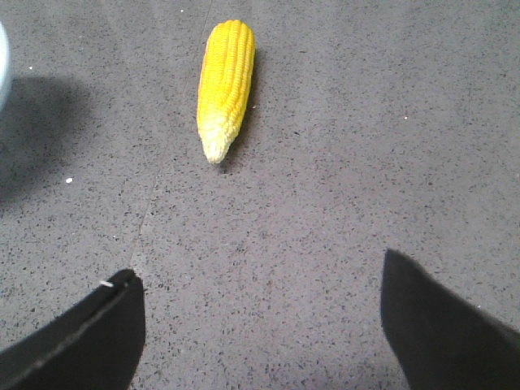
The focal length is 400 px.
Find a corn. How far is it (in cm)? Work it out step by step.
Position in the image: (224, 84)
Edge pixels: (199, 87), (248, 96)
Span in pixels = √((248 - 199)² + (96 - 87)²) = 50 px
Actual span ≈ 4.6 cm
Depth = focal length × actual span / span in pixels = 400 × 4.6 / 50 = 36.8 cm
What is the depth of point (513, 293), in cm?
27.7
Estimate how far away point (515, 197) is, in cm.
32.4
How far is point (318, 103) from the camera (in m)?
0.406
